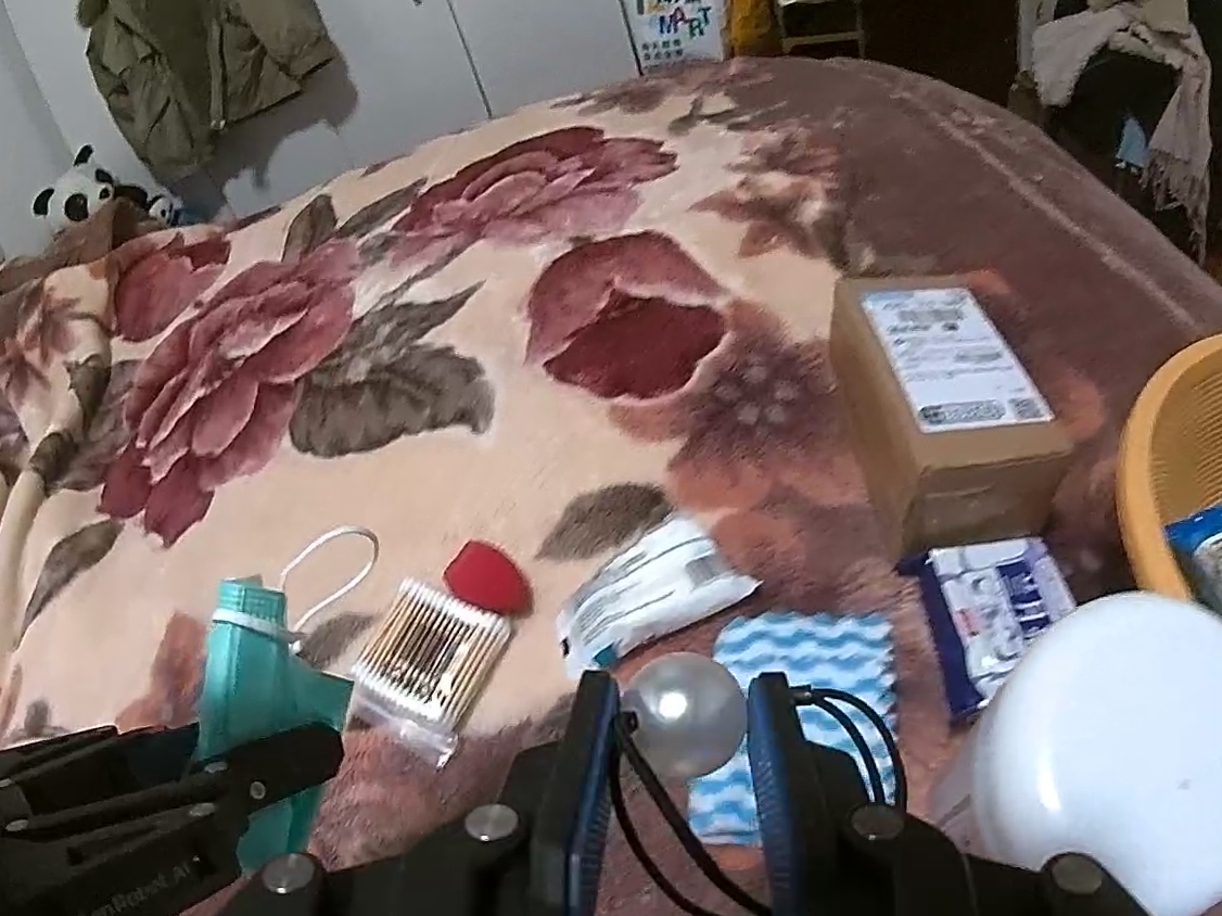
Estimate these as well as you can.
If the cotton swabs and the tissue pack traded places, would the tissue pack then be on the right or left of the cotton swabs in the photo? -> left
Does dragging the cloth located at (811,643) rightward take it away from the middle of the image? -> yes
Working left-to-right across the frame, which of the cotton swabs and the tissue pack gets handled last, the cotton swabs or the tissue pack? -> the tissue pack
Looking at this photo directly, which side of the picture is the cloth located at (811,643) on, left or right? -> right
